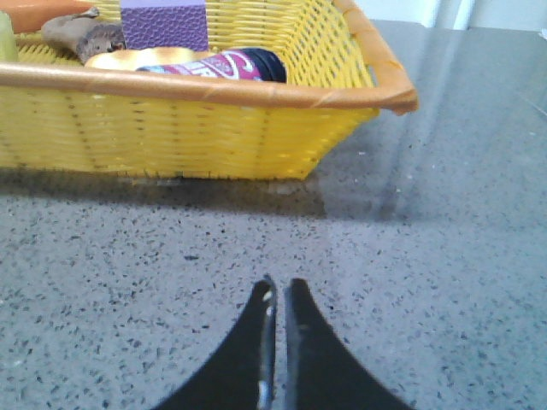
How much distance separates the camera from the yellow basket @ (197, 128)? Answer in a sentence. From the viewpoint of this photo, the yellow basket @ (197, 128) is 18.5cm away.
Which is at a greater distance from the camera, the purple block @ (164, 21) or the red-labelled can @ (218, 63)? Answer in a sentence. Measured from the camera, the farther of the purple block @ (164, 21) and the red-labelled can @ (218, 63) is the purple block.
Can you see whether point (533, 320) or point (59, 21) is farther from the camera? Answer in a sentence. Of point (533, 320) and point (59, 21), the more remote from the camera is point (59, 21).
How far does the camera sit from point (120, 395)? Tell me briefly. Point (120, 395) appears at a camera distance of 13.7cm.
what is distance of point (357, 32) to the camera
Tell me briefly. Measured from the camera, point (357, 32) is 23.4cm away.
